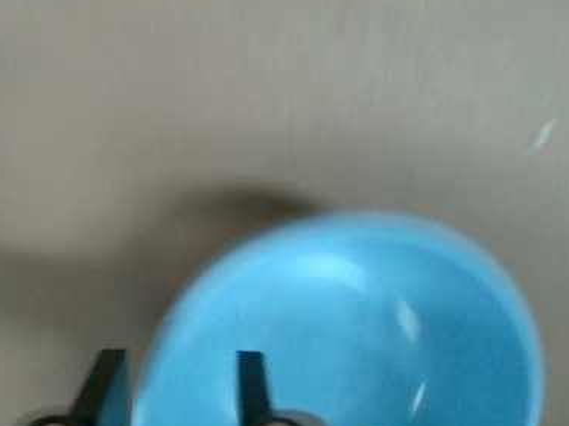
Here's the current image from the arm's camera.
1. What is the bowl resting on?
The bowl is on a plain greyish-beige surface.
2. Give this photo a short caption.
Gripper reaching over a bowl
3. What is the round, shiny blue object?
It is a blue bowl.
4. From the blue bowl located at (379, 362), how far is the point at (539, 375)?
52 millimetres
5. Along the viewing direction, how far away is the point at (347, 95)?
222 millimetres
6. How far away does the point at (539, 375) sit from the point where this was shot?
204 millimetres
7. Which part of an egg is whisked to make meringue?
The egg white
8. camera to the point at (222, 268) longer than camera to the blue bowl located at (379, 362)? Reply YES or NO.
NO
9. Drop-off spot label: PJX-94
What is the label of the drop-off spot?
The drop-off spot is labelled PJX-94.
